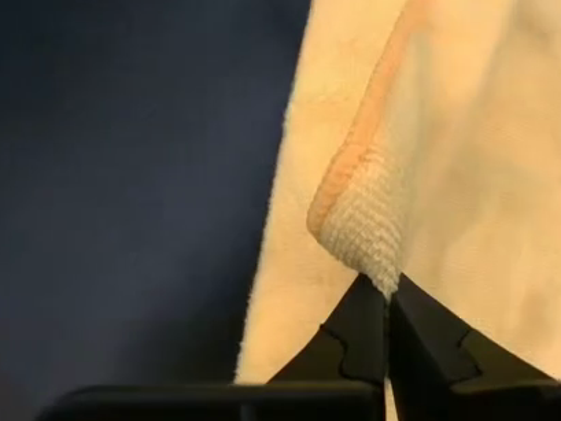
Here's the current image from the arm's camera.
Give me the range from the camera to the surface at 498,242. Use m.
0.202
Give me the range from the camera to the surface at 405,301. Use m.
0.085
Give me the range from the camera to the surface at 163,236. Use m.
0.194
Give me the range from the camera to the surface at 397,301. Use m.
0.085
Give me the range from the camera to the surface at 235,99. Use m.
0.207
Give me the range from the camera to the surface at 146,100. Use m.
0.203
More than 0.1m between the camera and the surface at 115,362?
Yes
